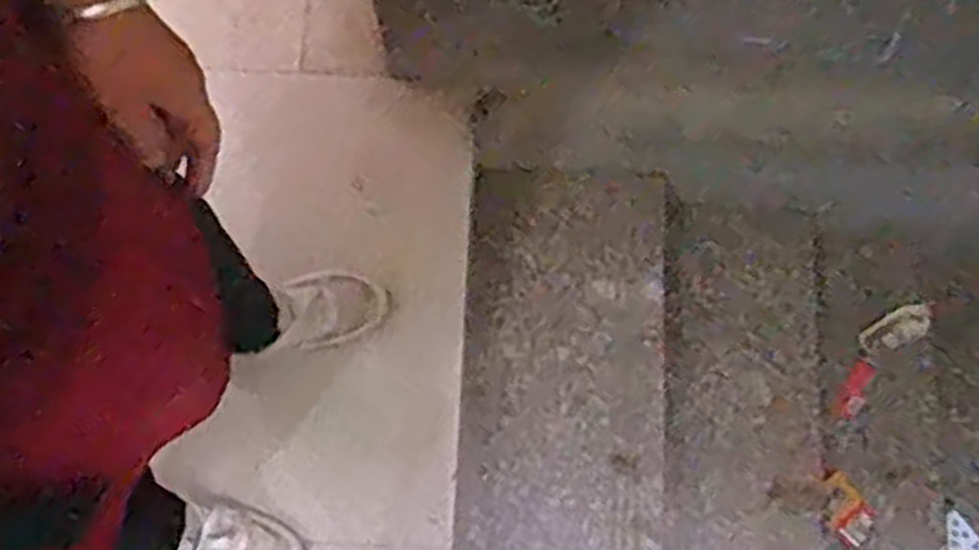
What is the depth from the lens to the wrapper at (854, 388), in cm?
157.0
